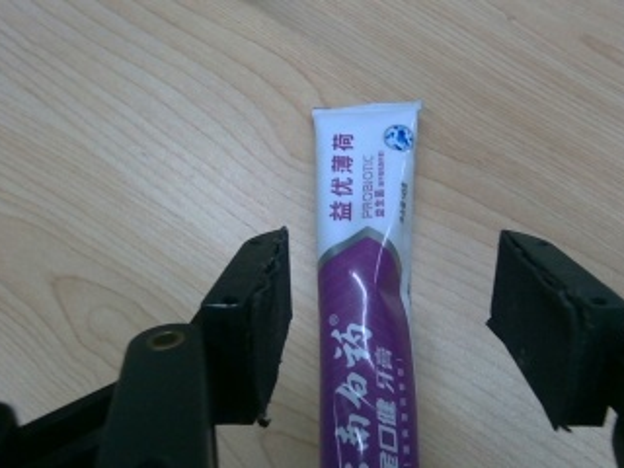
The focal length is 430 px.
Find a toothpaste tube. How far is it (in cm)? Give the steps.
Position in the image: (367, 133)
Edges: (318, 286), (408, 284)
Span in the image = √((408 - 318)² + (286 - 284)²) = 90 px
Physical span ≈ 3.2 cm
Depth = focal length · physical span / span in the image = 430 · 3.2 / 90 = 15.3 cm
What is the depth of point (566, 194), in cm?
17.6
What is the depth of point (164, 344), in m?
0.07
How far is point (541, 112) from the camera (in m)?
0.19
